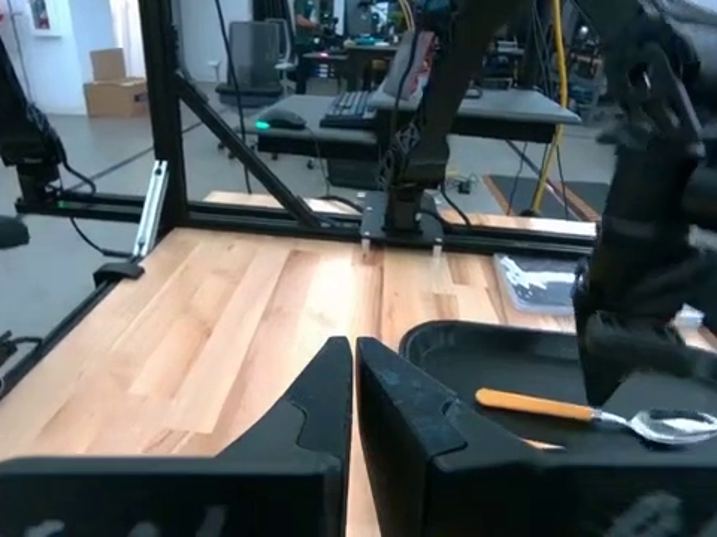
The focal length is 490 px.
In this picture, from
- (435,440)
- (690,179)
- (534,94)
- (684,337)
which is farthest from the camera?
(534,94)

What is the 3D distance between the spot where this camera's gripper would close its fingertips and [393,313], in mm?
477

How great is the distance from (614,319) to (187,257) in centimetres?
52.4

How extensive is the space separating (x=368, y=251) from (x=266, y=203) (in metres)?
0.23

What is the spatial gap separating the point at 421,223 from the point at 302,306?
28.8cm

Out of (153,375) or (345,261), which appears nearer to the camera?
(153,375)

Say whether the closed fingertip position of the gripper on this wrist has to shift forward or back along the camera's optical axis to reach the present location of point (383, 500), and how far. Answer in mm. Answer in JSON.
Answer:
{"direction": "back", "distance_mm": 29}

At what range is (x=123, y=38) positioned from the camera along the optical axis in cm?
470.9

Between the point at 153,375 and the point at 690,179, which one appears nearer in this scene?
the point at 690,179

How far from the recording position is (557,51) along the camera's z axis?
3.849 ft

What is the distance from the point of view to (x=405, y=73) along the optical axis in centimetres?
107.4

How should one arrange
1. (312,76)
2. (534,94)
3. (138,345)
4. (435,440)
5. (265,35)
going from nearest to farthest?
(435,440) → (138,345) → (534,94) → (265,35) → (312,76)

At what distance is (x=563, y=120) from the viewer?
1.10 m

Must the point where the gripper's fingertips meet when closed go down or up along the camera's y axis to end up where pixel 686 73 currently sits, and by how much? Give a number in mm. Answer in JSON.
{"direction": "up", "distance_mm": 142}

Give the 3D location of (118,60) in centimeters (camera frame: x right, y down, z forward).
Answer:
(-243.4, -211.8, 466.2)

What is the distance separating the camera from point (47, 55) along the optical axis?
4.49 metres

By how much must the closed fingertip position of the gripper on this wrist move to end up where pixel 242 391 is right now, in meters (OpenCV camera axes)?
(-0.109, 0.096, 0.333)

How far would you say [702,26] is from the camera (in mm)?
338

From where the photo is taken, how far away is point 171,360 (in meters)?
0.47

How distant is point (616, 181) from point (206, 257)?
19.94 inches

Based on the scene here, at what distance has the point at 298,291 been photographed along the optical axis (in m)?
0.61

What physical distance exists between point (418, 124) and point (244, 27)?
376.1cm

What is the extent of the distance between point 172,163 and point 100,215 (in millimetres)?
171

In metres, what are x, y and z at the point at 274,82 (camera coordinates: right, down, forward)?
(-0.695, -1.518, 3.888)

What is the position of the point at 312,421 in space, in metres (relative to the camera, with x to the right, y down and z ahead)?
(-0.006, 0.021, 0.066)

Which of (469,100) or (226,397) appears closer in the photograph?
(226,397)

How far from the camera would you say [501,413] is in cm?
45.1
